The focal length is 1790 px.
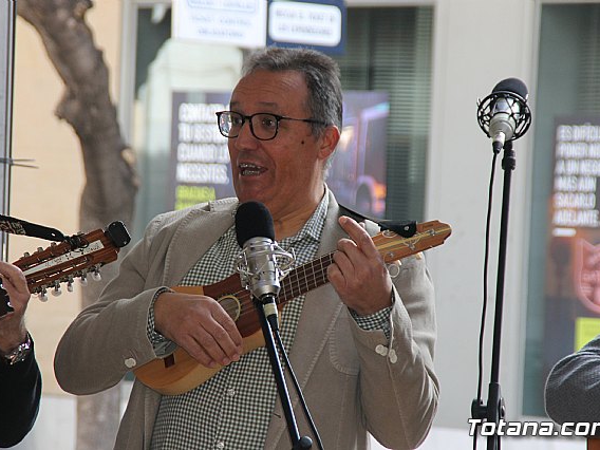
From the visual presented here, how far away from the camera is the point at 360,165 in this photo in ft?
36.7

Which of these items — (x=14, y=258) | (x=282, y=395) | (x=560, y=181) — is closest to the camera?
(x=282, y=395)

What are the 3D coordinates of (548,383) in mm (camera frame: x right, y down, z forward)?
(743, 475, 5353)

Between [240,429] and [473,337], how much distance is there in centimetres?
622

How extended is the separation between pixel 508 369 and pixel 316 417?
6.33 m

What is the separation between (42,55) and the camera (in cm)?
1061

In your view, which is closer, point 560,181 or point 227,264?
point 227,264

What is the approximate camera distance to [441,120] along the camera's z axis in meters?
11.0

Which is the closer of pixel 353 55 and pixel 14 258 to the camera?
pixel 14 258

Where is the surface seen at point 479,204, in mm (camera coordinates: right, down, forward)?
(1063, -122, 10627)

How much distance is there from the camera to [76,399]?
9542 millimetres

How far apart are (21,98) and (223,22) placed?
2304mm

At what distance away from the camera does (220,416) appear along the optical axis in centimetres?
454

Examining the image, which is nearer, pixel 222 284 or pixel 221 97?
pixel 222 284

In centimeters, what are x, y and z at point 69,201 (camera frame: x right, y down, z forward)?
(-138, -14, 1073)

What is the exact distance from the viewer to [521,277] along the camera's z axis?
10788 millimetres

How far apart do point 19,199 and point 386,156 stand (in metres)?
2.41

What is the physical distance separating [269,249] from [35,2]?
562 cm

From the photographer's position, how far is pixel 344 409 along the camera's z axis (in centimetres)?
450

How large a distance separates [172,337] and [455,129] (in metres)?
6.56

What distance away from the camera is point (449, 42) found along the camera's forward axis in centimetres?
1090

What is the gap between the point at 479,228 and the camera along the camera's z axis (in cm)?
1066

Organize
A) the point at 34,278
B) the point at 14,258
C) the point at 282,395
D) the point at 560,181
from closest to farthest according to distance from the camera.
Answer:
the point at 282,395, the point at 34,278, the point at 14,258, the point at 560,181
